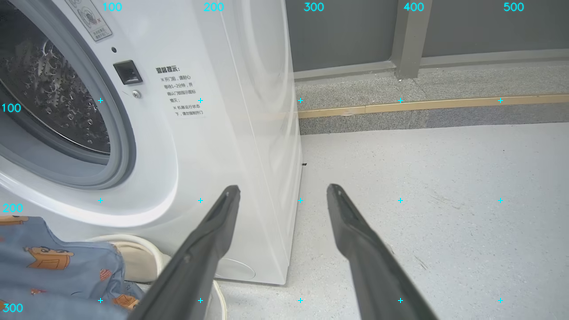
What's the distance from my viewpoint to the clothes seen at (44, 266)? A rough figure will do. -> 0.29 metres
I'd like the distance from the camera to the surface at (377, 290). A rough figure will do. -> 0.06 metres
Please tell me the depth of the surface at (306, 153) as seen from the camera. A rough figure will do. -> 0.86 metres
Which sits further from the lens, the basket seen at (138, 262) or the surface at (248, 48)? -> The basket seen at (138, 262)
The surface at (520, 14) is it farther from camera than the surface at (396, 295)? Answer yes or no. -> Yes
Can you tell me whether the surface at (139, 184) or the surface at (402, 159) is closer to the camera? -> The surface at (139, 184)
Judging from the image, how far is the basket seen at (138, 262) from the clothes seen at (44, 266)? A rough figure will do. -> 0.16 metres
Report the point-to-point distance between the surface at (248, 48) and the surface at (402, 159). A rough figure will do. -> 0.69 metres
